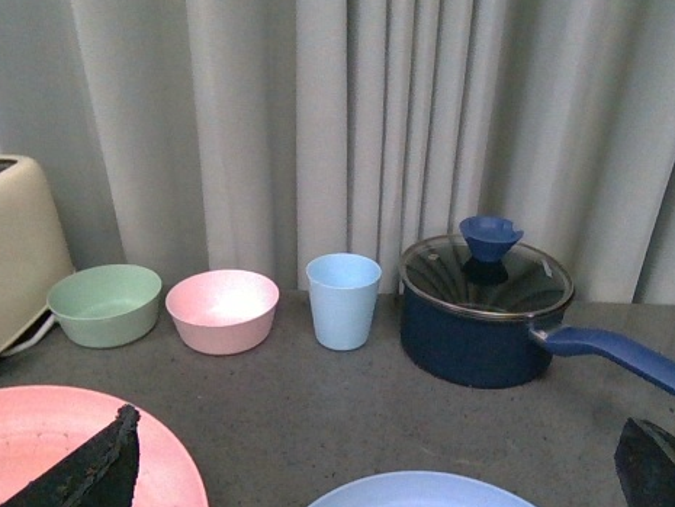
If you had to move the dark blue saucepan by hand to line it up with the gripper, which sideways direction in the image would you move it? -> Left
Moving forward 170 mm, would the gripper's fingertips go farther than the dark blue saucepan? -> No
